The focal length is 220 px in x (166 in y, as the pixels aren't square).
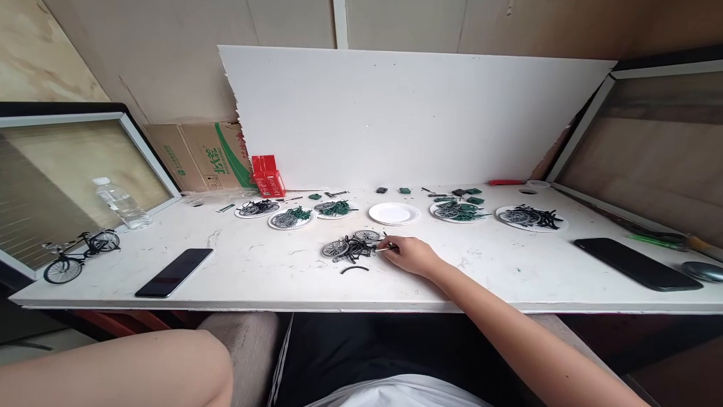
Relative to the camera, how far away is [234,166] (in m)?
0.81

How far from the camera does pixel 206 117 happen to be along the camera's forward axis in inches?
27.50

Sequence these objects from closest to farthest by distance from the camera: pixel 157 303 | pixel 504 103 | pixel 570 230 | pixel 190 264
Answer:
pixel 157 303 → pixel 190 264 → pixel 570 230 → pixel 504 103

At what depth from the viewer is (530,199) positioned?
77.6cm

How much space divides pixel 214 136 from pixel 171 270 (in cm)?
59.7

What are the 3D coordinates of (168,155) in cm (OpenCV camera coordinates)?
(-77.4, -25.7, 80.4)

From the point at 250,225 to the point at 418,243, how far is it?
1.613 feet

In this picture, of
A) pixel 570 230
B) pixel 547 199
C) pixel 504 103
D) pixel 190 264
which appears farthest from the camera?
pixel 547 199

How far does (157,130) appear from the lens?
742 mm

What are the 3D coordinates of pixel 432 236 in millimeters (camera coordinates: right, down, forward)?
(173, 111, 569)

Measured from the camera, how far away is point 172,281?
17.17 inches

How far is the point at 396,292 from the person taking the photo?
412 millimetres

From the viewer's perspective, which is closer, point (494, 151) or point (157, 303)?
point (157, 303)

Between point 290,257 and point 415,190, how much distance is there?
1.846ft

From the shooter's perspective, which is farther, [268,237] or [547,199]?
[547,199]

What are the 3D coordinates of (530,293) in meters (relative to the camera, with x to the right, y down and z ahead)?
(0.295, 0.212, 0.420)

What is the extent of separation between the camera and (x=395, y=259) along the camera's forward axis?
44.8cm

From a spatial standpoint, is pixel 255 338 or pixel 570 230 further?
pixel 570 230

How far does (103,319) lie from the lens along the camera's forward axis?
561mm

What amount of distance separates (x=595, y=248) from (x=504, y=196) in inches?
12.22

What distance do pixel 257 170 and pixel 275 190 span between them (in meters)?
0.11

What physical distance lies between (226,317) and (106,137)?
871mm

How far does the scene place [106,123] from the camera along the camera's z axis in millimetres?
645
